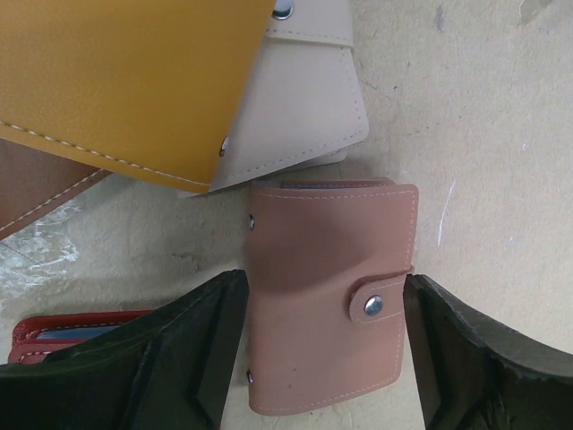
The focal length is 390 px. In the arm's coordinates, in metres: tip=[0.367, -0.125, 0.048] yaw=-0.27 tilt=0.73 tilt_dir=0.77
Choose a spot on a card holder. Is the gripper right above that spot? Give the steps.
Card holder: at (332, 235)
Where the gripper would land: (314, 270)
Error right in the picture: about 0.009 m
Error up in the picture: about 0.014 m
Picture right, in the arm's axes = (cos(yaw), sin(yaw)) = (cos(-0.27), sin(-0.27)) = (0.964, -0.267)
Picture up, in the arm's axes = (-sin(yaw), cos(yaw)) = (0.267, 0.964)
Move = error right * picture right + error up * picture up = 0.009 * (0.964, -0.267) + 0.014 * (0.267, 0.964) = (0.012, 0.011) m
Target = tip + move = (0.367, -0.125) + (0.012, 0.011) = (0.379, -0.114) m
Length of the move = sqrt(0.012^2 + 0.011^2) = 0.016 m
Lined up (within 0.02 m)? 0.016 < 0.02, so yes
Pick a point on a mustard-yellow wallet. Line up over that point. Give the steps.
Mustard-yellow wallet: at (103, 81)
Where the gripper would land: (314, 270)
Error right in the picture: about -0.063 m
Error up in the picture: about 0.068 m
Picture right, in the arm's axes = (cos(yaw), sin(yaw)) = (cos(-0.27), sin(-0.27)) = (0.964, -0.267)
Picture up, in the arm's axes = (-sin(yaw), cos(yaw)) = (0.267, 0.964)
Move = error right * picture right + error up * picture up = -0.063 * (0.964, -0.267) + 0.068 * (0.267, 0.964) = (-0.043, 0.082) m
Target = tip + move = (0.367, -0.125) + (-0.043, 0.082) = (0.324, -0.043) m
Length of the move = sqrt((-0.043)^2 + 0.082^2) = 0.093 m
Lined up already (within 0.02 m)? 0.093 >= 0.02, so no
